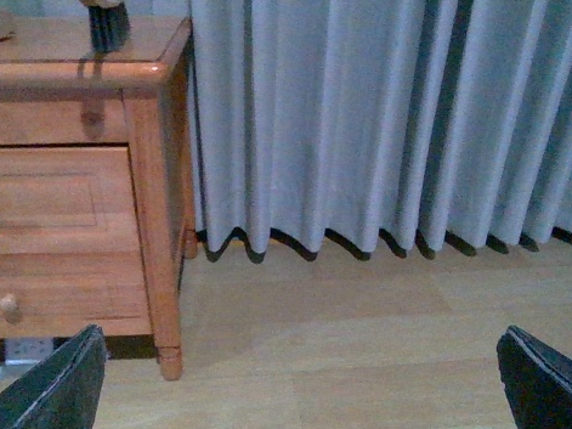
**Question:** What depth does the camera see pixel (290, 26) at? Give it in centimeters.
**Answer:** 86.0

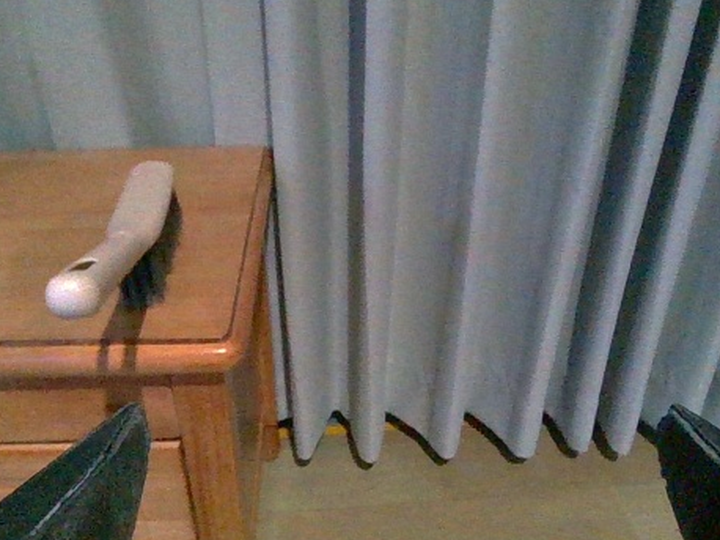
**Question:** What depth does the camera see pixel (85, 107) at? Give it in centimeters.
**Answer:** 70.7

